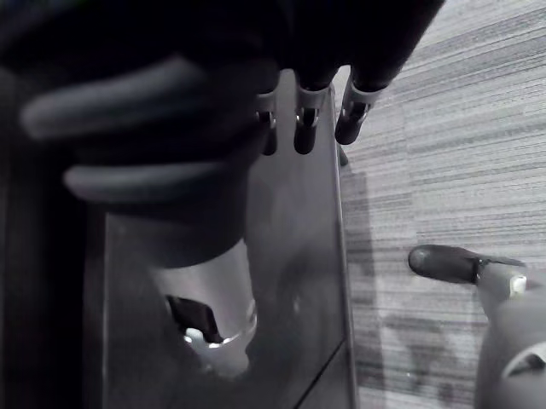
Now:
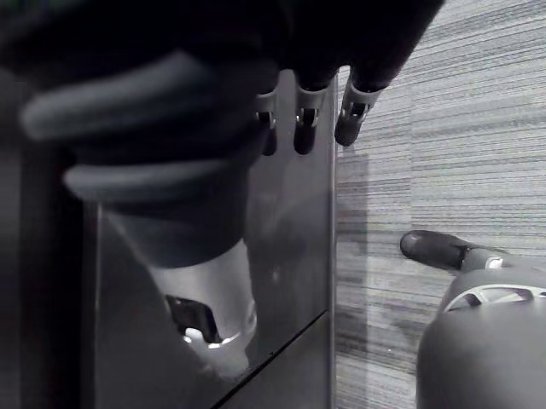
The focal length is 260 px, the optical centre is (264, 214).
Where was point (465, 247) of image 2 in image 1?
[476, 259]
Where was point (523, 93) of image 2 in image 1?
[513, 104]
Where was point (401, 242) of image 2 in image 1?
[409, 258]
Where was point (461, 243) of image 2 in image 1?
[471, 255]
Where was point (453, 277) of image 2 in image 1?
[467, 291]
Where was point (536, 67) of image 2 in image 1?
[522, 79]
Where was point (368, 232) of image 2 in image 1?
[374, 250]
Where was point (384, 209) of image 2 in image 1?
[387, 225]
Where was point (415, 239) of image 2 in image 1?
[424, 254]
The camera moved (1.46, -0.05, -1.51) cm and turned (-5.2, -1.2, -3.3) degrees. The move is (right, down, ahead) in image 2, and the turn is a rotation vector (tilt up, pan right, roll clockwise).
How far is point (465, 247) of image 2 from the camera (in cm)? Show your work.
Same point in image 1: (476, 259)
Lens distortion: small
Without the rotation = (476, 259) rotated by (5.2, 1.2, 3.3) degrees = (480, 248)
Disparity in x = 480 - 465 = 15 px
Pixels from centre = 480 - 264 = 216 px
Depth = (focal length · move right - pixels from centre · move ahead) / disparity = (260 · 1.46 - 216 · (-1.51)) / 15 = (379.6 - (-326.16)) / 15 = 705.76 / 15 = 47.1 cm
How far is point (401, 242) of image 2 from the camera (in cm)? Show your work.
Same point in image 1: (409, 258)
Lens distortion: small
Without the rotation = (409, 258) rotated by (5.2, 1.2, 3.3) degrees = (412, 243)
Disparity in x = 412 - 401 = 11 px
Pixels from centre = 412 - 264 = 148 px
Depth = (focal length · move right - pixels from centre · move ahead) / disparity = (260 · 1.46 - 148 · (-1.51)) / 11 = (379.6 - (-223.48)) / 11 = 603.08 / 11 = 54.8 cm
